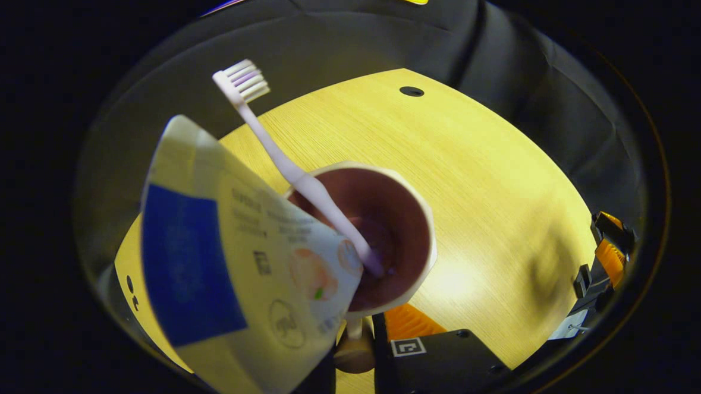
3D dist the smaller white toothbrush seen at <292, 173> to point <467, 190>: 21.3 cm.
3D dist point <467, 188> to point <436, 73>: 50.2 cm.
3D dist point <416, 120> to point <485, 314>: 32.6 cm.
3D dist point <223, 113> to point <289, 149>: 15.1 cm.
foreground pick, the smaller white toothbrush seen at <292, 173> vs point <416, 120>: The smaller white toothbrush seen at <292, 173>.
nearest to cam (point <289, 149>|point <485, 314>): Point <485, 314>.
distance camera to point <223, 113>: 23.6 cm.
